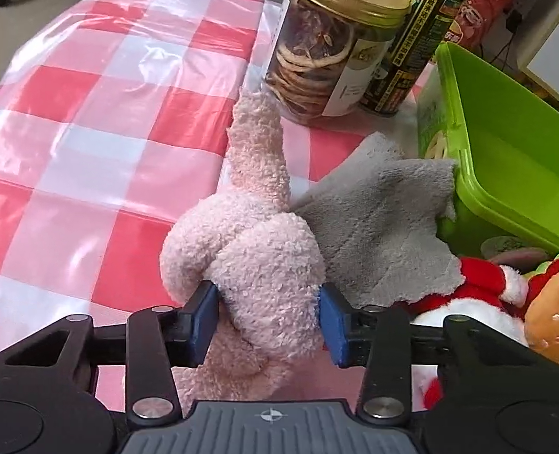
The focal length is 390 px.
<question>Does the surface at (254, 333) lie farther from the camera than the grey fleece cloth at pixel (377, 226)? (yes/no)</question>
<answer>no</answer>
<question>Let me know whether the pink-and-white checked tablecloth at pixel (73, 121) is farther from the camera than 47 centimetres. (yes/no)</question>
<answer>no</answer>
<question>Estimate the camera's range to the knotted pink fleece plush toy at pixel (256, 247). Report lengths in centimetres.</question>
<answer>Approximately 14.5 centimetres.</answer>
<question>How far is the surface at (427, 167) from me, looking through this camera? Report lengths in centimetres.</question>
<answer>About 21.1 centimetres from the camera.</answer>
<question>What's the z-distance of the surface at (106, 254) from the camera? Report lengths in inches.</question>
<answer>It's roughly 7.6 inches from the lens.</answer>
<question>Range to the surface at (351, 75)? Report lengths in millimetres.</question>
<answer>That's 251 millimetres.</answer>
